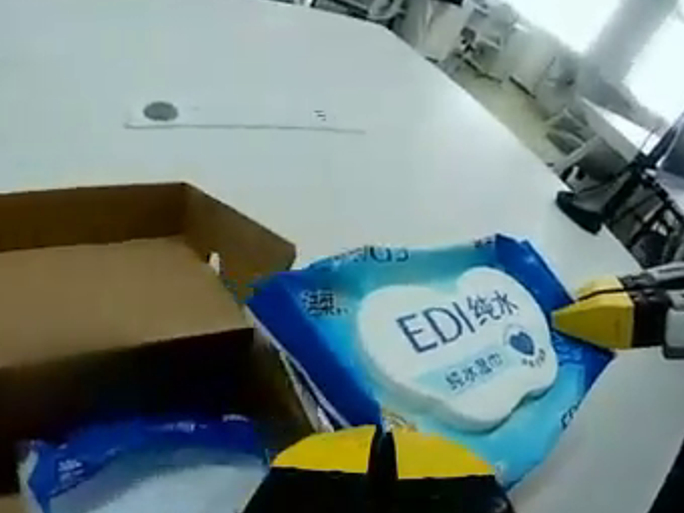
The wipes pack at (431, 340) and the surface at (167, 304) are 12.6 centimeters apart.
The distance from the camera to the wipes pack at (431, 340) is 16.4 centimeters.
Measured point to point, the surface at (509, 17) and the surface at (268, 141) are 429.3 centimeters apart.
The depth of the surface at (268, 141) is 45.8 centimeters.
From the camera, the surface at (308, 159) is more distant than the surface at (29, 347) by 31.9 centimeters.
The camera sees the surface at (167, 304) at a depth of 19.7 centimeters.
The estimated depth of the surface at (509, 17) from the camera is 360.4 centimeters.
